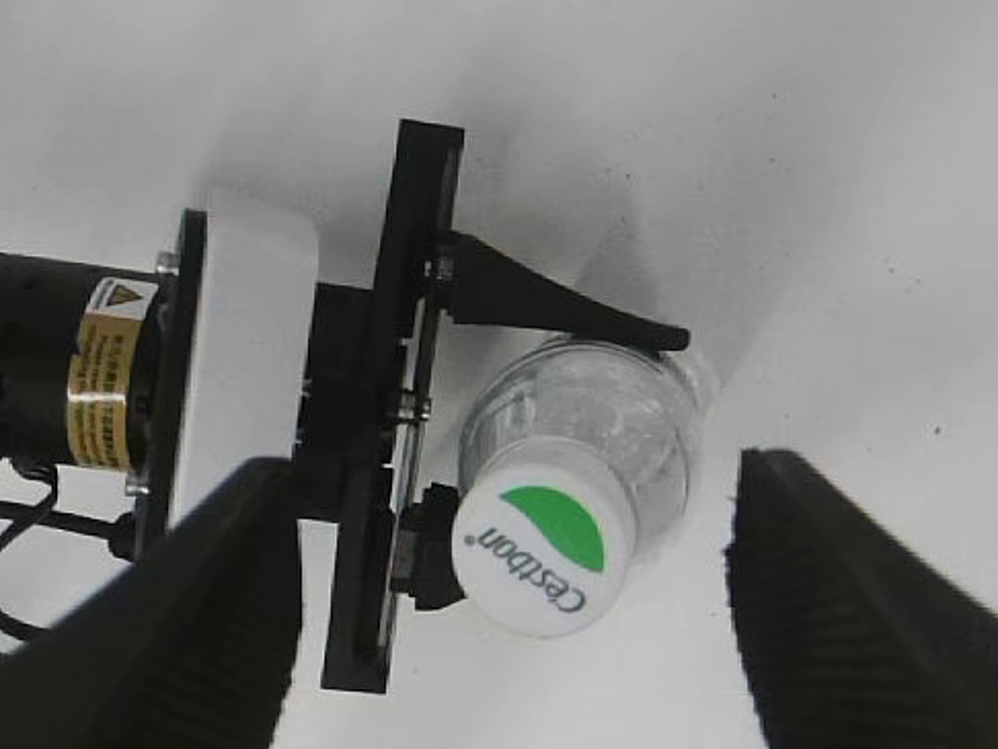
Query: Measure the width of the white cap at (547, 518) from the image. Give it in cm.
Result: 3.1 cm
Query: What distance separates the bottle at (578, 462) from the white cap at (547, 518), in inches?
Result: 0.5 in
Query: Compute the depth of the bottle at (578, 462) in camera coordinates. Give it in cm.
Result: 18.0 cm
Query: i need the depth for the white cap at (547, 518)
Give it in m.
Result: 0.175 m
